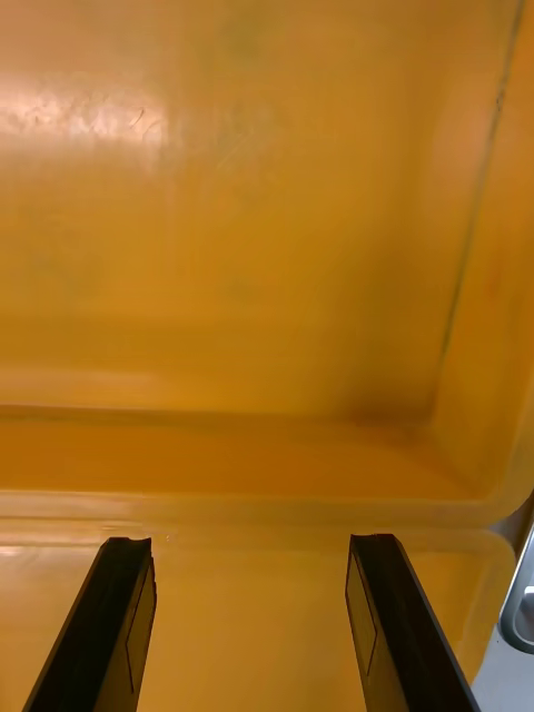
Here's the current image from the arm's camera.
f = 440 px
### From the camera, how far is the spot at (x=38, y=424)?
About 229 mm.

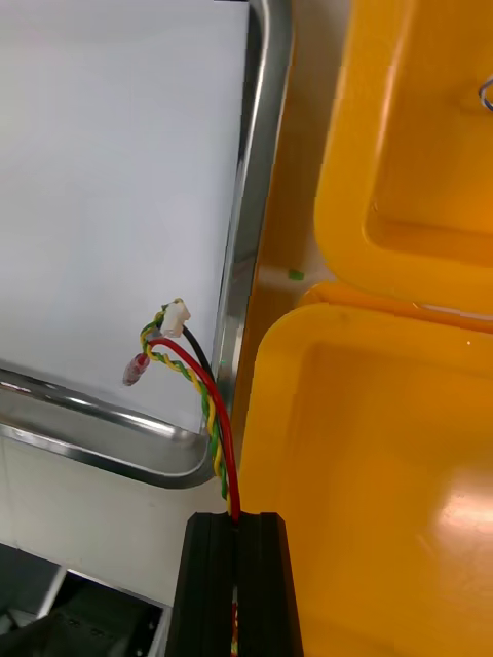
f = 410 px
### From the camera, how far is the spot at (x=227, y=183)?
About 193 mm.

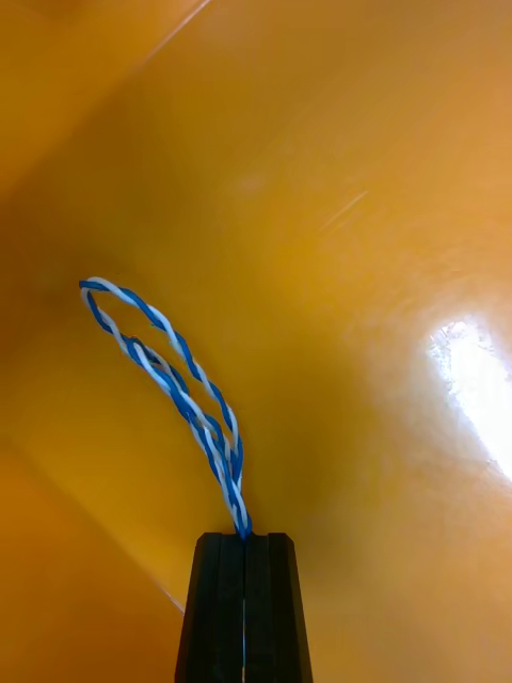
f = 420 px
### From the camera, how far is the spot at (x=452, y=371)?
About 92 mm.

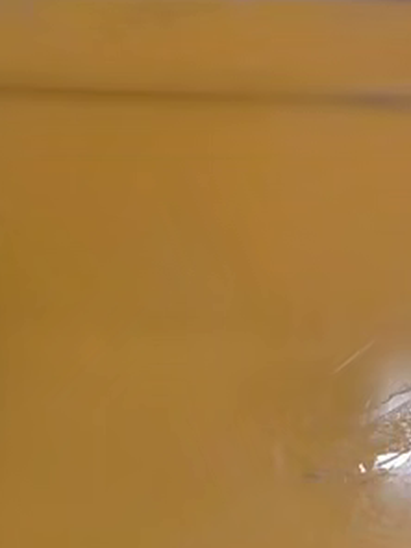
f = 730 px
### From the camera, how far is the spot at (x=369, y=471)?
About 238 mm.

